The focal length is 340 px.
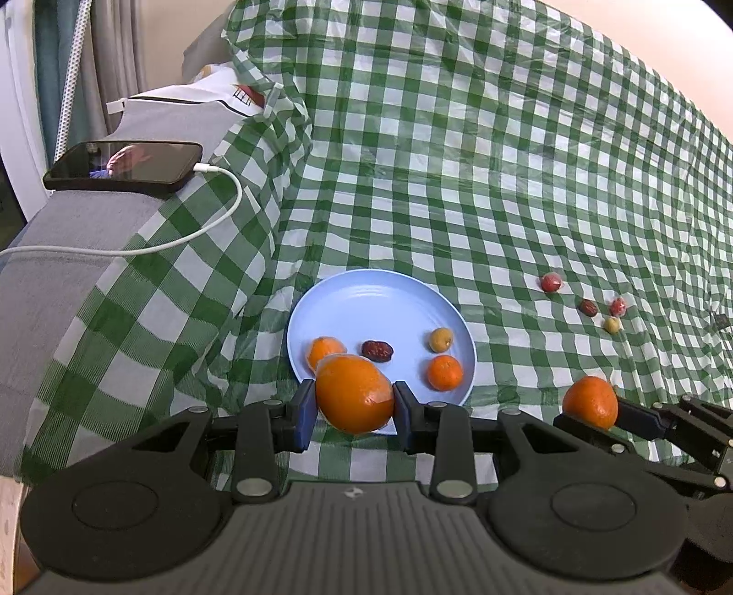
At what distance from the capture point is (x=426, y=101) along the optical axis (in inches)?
21.02

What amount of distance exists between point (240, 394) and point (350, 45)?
0.58 m

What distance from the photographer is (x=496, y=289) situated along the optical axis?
455mm

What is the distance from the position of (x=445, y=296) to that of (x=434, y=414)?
0.35 m

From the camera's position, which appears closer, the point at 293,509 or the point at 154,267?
the point at 293,509

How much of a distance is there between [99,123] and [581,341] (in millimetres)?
1045

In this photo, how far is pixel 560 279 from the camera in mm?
463

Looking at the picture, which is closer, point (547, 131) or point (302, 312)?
point (302, 312)

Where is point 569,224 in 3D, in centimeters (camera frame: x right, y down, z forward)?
(43.3, -16.1, 58.0)

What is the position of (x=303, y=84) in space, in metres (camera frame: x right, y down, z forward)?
(-0.094, -0.390, 0.511)

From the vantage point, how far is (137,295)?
0.20 m

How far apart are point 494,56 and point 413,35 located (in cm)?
15.9

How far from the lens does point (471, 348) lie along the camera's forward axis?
0.36m

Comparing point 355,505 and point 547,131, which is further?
point 547,131

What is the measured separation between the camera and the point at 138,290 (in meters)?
0.20

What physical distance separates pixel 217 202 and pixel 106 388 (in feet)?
0.65

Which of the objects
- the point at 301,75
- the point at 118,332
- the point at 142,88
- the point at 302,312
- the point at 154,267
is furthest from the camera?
the point at 142,88

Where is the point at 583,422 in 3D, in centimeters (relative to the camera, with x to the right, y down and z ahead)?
(12.4, 6.5, 14.7)

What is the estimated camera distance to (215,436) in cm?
8.7

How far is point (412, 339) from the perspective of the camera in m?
0.37

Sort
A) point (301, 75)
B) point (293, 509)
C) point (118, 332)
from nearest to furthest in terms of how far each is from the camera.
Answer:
point (293, 509)
point (118, 332)
point (301, 75)

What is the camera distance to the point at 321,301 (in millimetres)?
375

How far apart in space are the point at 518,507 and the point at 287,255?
1.334 feet
